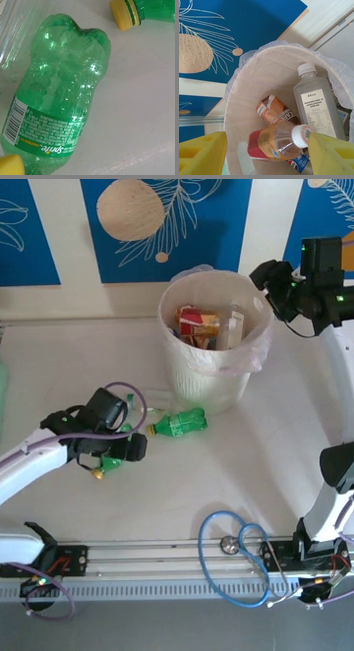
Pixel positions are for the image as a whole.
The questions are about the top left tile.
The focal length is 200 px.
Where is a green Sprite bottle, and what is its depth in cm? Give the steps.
Location: (55, 101)
Endpoints: (17, 90), (87, 118)
Size in the image = sqrt((87 - 17)^2 + (118 - 90)^2) = 75 px
Physical size: about 5.5 cm
Distance = focal length * physical size / size in the image = 200 * 5.5 / 75 = 14.7 cm
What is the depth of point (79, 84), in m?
0.144
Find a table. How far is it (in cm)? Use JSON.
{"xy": [174, 96], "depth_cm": 21.3}
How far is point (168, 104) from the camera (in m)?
0.213
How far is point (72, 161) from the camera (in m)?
0.198
